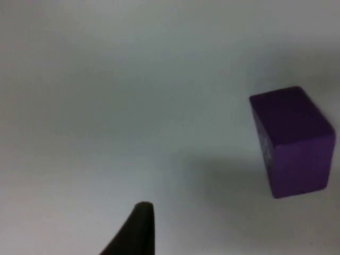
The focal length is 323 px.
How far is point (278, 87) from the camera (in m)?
0.181
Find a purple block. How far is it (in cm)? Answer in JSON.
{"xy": [293, 141], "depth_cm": 15.0}
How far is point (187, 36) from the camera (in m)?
0.182
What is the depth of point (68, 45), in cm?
18.5
